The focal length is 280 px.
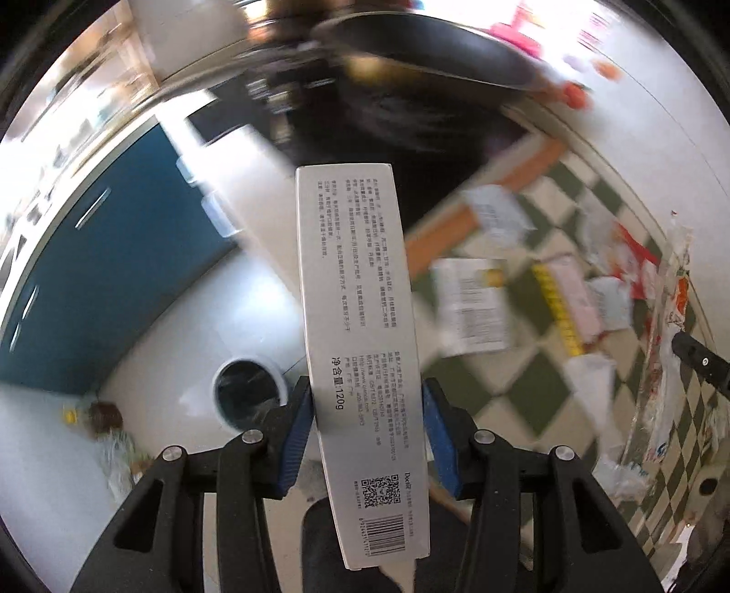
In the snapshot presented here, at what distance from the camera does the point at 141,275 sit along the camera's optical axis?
793 millimetres

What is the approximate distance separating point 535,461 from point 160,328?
1415mm

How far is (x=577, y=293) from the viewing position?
27.6 centimetres

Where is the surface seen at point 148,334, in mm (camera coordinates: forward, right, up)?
(1033, -1052, -124)

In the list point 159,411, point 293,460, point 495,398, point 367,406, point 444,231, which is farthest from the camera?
point 159,411

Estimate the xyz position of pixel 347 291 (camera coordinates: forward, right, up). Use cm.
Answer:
(11.5, -0.8, 0.7)

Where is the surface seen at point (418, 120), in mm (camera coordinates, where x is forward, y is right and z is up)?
(305, 71, 254)

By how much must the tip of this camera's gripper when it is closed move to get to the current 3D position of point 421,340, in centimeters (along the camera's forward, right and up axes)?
(14.2, 5.6, 0.4)

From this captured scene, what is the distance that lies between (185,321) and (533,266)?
1.279 m

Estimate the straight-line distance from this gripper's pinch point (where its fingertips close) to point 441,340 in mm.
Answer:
160

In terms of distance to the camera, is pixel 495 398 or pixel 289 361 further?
pixel 289 361

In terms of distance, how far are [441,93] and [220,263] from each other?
3.828 ft

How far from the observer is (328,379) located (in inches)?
4.34

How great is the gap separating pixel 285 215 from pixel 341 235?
0.231 meters

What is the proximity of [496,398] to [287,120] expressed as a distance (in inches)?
19.67

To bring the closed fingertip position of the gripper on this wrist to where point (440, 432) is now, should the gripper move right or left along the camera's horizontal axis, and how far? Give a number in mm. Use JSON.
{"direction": "right", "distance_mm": 26}

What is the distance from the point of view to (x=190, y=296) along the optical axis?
3.570 ft

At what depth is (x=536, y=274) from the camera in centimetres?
28.6

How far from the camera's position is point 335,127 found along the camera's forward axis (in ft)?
1.180

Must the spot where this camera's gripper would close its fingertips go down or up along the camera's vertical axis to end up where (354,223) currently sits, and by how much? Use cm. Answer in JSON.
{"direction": "up", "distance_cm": 7.3}

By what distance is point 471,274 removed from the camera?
10.86 inches

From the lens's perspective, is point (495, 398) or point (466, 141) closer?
point (495, 398)

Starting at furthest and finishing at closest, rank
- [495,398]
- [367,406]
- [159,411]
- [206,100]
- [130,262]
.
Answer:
[159,411] > [130,262] > [206,100] > [495,398] > [367,406]

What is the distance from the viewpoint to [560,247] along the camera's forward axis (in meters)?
0.300

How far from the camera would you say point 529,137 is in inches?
14.20

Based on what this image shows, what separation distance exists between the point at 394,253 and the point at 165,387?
4.266ft

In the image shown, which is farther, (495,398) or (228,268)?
(228,268)
